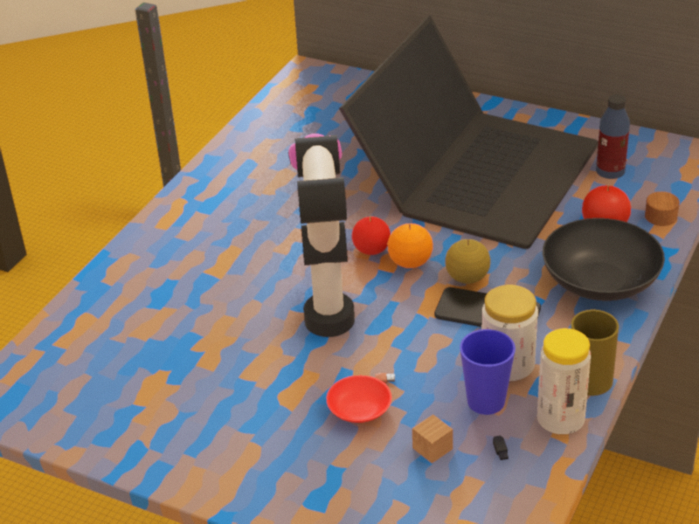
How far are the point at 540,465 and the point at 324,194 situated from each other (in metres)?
0.482

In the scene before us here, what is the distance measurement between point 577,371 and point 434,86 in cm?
80.3

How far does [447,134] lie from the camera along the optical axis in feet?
8.067

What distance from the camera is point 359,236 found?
221.4cm

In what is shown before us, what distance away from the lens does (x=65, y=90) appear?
448.5 centimetres

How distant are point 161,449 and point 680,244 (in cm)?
92.9

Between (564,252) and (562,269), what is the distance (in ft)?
0.119

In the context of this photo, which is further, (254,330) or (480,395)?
(254,330)

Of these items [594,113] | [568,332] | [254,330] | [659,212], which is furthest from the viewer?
[594,113]

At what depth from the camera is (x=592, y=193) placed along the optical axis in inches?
88.19

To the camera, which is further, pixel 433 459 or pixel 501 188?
pixel 501 188

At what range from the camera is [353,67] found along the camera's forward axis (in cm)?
273.7

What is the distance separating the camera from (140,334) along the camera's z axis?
2114mm

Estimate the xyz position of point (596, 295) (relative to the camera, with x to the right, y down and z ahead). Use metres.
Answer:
(0.383, 0.052, 2.074)

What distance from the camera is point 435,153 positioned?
2.420m

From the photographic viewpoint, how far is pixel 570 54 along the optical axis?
99.39 inches

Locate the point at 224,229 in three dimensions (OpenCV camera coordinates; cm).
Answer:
(-21.6, -5.7, 232.3)
